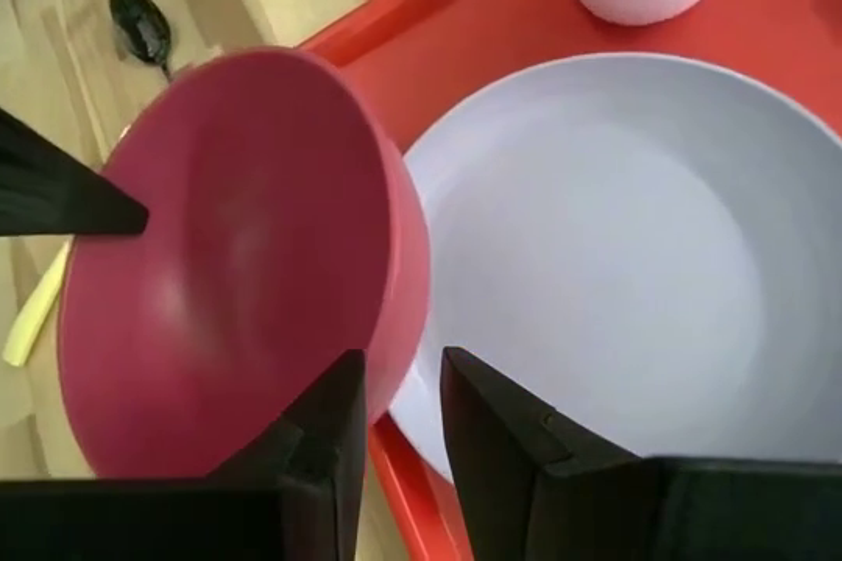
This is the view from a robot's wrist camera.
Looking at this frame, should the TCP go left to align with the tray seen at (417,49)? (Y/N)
N
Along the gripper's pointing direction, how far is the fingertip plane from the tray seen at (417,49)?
10.9 in
